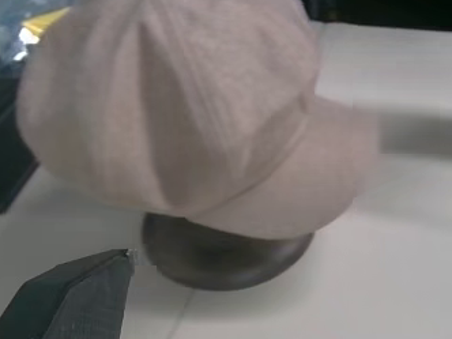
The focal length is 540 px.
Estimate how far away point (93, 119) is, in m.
0.29
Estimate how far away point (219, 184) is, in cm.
30.5
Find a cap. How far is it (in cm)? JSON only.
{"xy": [184, 87], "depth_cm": 28.5}
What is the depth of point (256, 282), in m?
0.43
